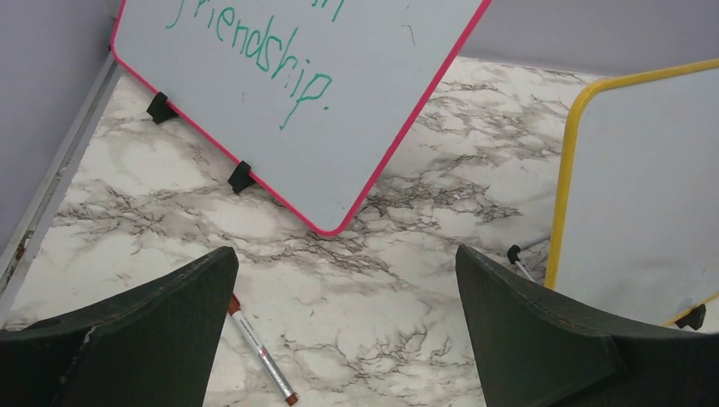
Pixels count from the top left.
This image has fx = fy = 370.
- Is the marker less than 5 inches from the gripper's fingertips?
[A] No
[B] Yes
- A
- Is the whiteboard at (x=300, y=78) less than 20 inches from the gripper's fingertips?
[A] No
[B] Yes
- B
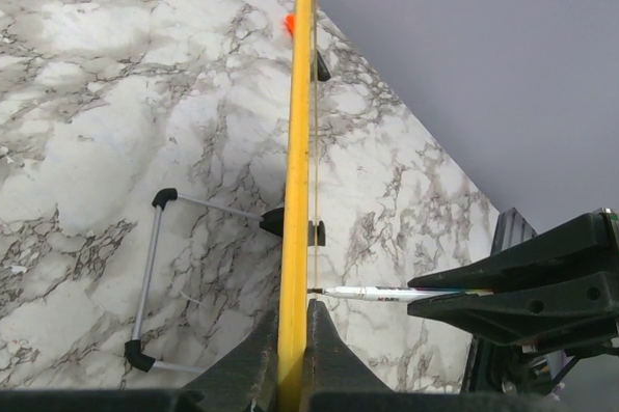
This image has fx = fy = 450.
- Is the marker at (x=402, y=295) less than 3 inches from the gripper's fingertips?
[A] Yes
[B] No
- B
